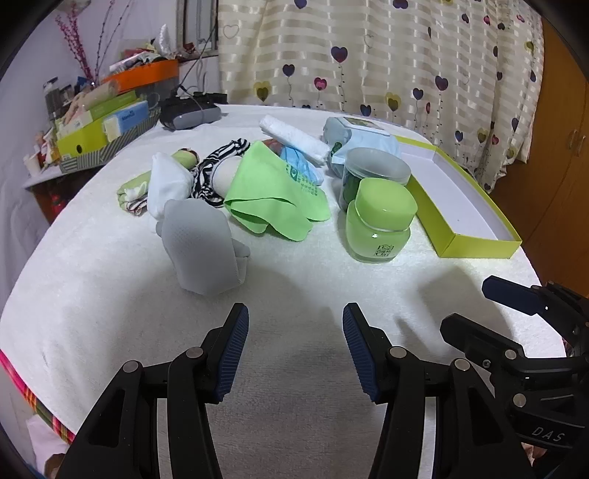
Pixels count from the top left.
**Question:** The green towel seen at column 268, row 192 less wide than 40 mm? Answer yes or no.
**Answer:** no

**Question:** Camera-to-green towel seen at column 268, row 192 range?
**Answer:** 186 mm

